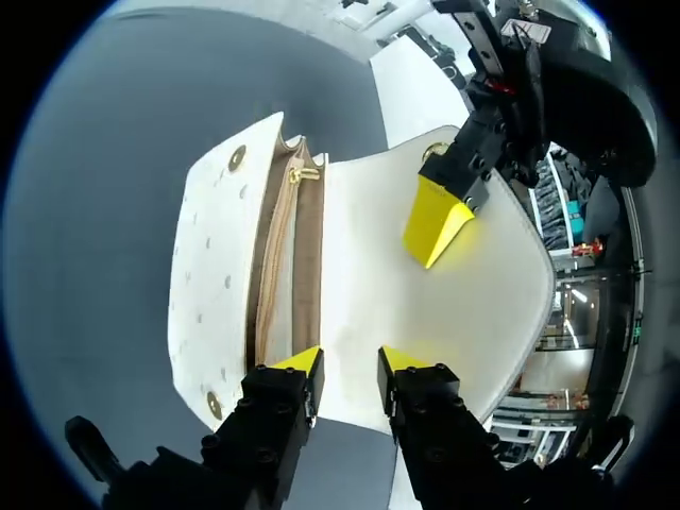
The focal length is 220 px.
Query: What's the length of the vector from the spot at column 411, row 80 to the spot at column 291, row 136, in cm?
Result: 32.7
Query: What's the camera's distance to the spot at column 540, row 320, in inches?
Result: 2.9
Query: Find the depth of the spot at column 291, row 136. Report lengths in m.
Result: 0.277
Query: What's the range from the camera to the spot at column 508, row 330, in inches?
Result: 3.3
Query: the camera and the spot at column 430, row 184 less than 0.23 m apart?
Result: yes
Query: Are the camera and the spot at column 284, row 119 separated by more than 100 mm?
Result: yes
